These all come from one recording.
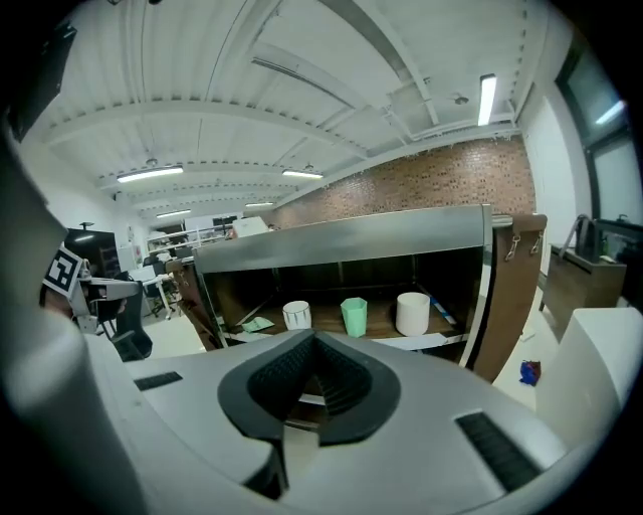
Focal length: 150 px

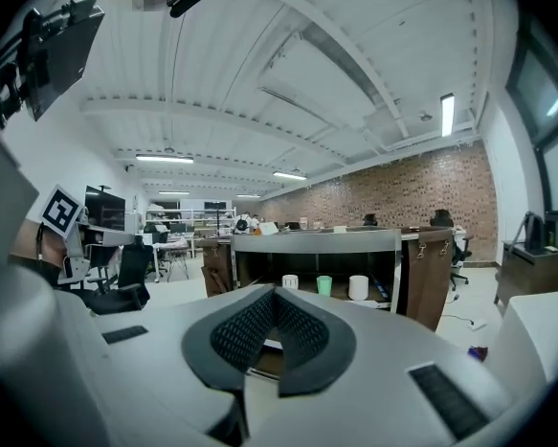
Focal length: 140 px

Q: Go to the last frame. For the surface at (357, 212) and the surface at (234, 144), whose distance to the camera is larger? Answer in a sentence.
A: Measured from the camera, the farther of the surface at (357, 212) and the surface at (234, 144) is the surface at (357, 212).
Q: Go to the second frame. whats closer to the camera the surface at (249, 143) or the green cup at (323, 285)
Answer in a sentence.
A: Between the surface at (249, 143) and the green cup at (323, 285), the lens is nearest to the green cup at (323, 285).
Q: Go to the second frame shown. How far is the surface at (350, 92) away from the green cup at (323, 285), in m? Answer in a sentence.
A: Between the surface at (350, 92) and the green cup at (323, 285), the distance is 2.0 m.
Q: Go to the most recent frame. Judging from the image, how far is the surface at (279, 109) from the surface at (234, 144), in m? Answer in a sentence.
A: In the real scene, the surface at (279, 109) and the surface at (234, 144) are separated by 1.3 m, point to point.
